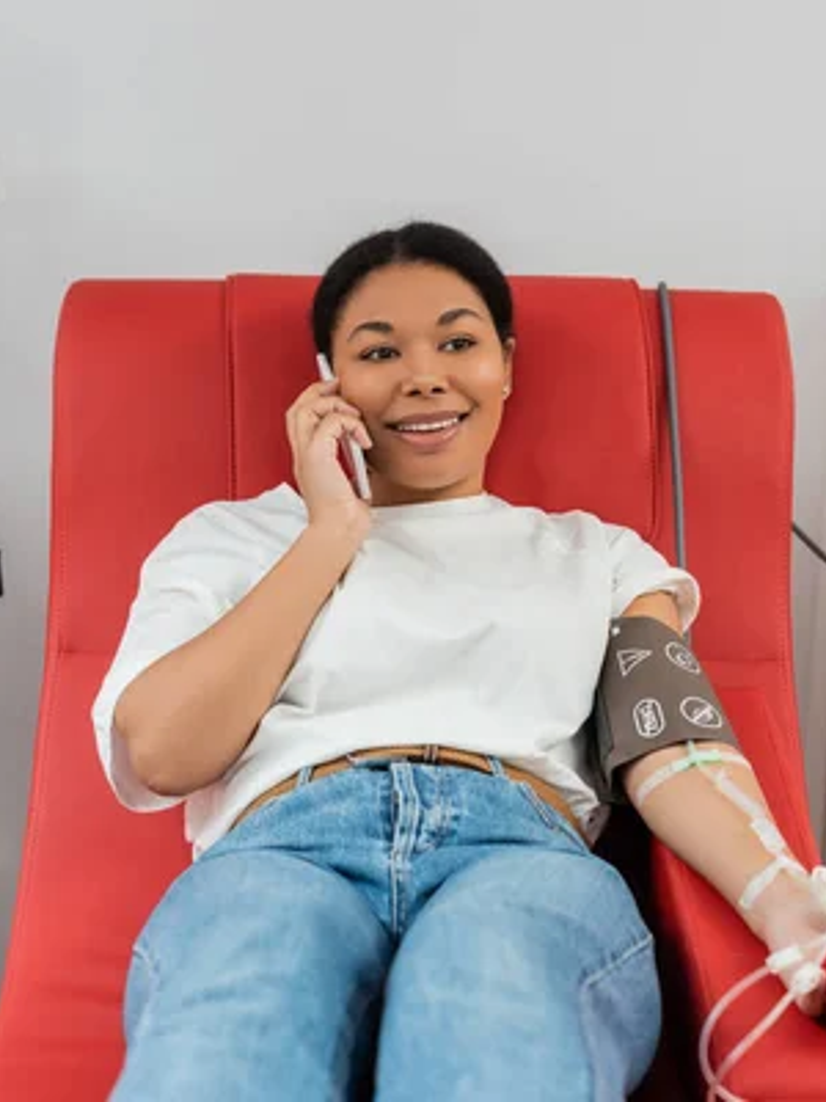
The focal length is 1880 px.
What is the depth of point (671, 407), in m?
1.918
